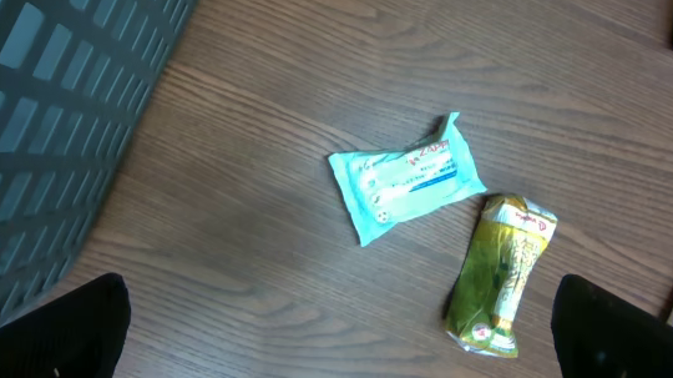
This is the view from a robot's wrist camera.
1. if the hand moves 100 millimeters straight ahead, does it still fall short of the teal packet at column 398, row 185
Yes.
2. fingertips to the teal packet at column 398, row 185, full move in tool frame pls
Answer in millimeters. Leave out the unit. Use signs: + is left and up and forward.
-55, -106, 232
